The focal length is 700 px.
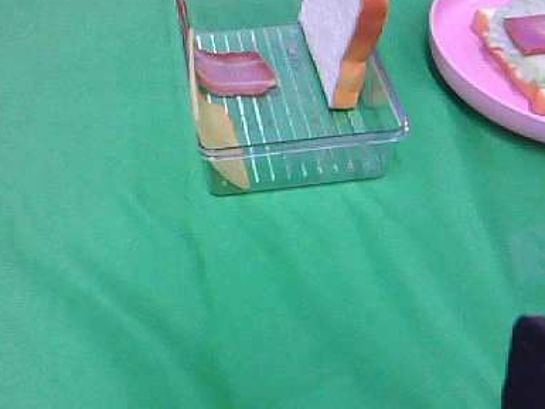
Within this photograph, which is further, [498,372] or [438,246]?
[438,246]

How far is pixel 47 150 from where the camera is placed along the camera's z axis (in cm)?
48.0

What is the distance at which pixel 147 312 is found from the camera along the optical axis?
1.333 ft

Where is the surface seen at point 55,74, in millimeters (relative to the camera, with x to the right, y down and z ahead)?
(-167, -101, 530)

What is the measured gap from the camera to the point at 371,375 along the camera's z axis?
0.389 meters

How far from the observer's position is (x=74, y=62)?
21.23 inches

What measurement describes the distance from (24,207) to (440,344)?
0.271m

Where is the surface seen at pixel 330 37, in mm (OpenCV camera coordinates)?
(42, -121, 504)

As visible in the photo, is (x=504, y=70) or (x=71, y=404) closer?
(x=71, y=404)

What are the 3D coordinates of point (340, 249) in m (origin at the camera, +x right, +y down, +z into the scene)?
(0.042, 0.028, 0.440)

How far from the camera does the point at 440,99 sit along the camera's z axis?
0.530 m

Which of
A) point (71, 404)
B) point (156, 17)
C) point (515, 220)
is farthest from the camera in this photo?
point (156, 17)

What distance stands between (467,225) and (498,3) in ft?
0.763

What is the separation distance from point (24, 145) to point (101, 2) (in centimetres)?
17.0

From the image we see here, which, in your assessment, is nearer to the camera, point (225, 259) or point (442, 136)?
point (225, 259)

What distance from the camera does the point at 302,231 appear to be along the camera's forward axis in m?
0.448

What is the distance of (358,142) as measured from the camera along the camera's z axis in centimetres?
43.9

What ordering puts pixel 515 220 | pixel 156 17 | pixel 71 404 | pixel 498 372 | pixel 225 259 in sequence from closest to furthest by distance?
pixel 71 404 < pixel 498 372 < pixel 225 259 < pixel 515 220 < pixel 156 17

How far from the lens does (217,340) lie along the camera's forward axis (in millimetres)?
397

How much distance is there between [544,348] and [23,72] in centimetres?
49.5

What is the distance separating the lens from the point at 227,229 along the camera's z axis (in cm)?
44.6

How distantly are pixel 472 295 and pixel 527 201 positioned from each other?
88 millimetres

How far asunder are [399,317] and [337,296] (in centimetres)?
3.7
